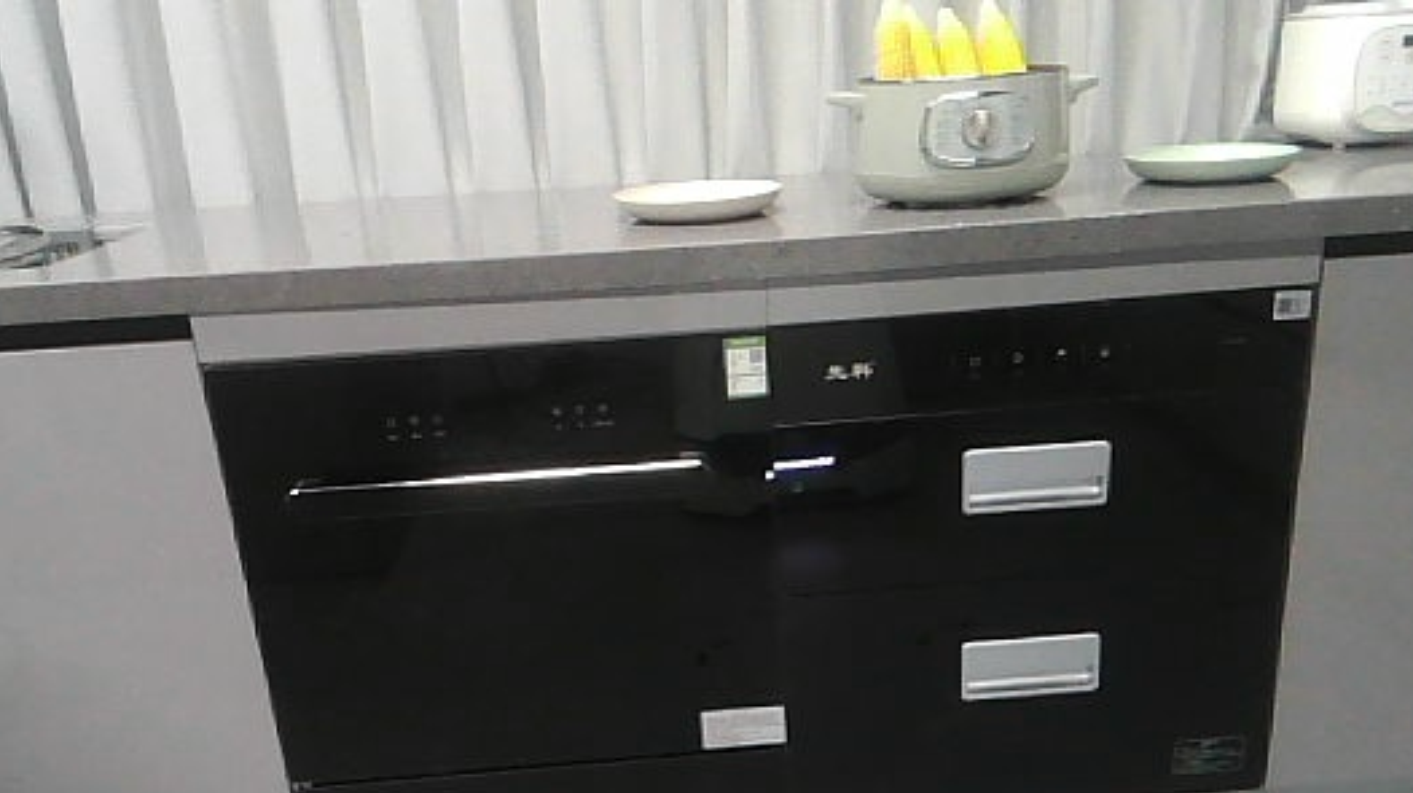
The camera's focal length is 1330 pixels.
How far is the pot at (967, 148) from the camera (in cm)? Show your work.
Physical span: about 12.5 cm
Opposite edges: (962, 79), (971, 202)
Span in the image = sqrt((971 - 962)^2 + (202 - 79)^2) = 123 px
Depth = focal length * physical span / span in the image = 1330 * 12.5 / 123 = 135.2 cm
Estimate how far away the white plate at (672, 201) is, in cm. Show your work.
Physical span: about 17.5 cm
Opposite edges: (616, 201), (772, 201)
Span in the image = 772 - 616 = 156 px
Depth = focal length * physical span / span in the image = 1330 * 17.5 / 156 = 149.2 cm
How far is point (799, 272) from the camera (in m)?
1.370
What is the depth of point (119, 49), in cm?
184.7
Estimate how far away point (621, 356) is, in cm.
140.1
